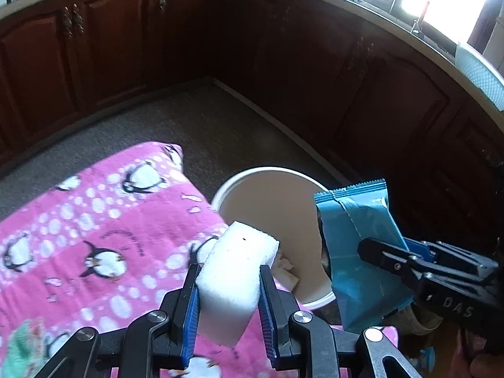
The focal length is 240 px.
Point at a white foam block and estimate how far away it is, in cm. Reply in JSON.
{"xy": [228, 280], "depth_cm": 10.3}
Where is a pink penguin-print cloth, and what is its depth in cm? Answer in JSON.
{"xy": [95, 252], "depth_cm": 22.8}
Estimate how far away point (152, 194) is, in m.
0.275
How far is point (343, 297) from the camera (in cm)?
17.0
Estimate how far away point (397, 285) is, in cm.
14.1
